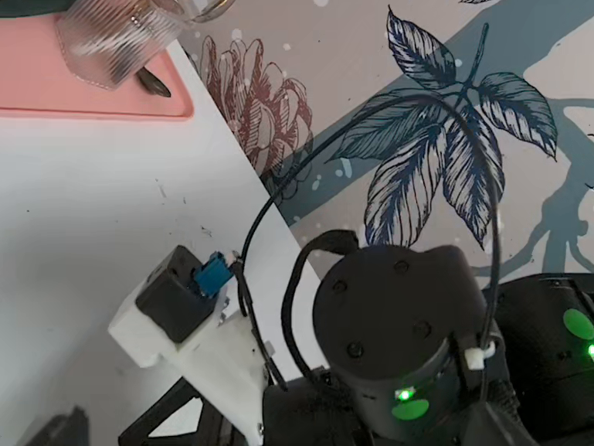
Quick one: depth of point (x=199, y=186)?
Answer:
Somewhere near 23.5 inches.
Quick one: depth of point (x=327, y=6)?
Answer:
Somewhere near 28.3 inches.
Quick one: depth of point (x=395, y=259)?
Answer:
Somewhere near 9.1 inches.
Quick one: depth of point (x=541, y=154)?
Answer:
Somewhere near 27.1 inches.
Quick one: depth of point (x=2, y=23)?
Answer:
Somewhere near 17.2 inches.
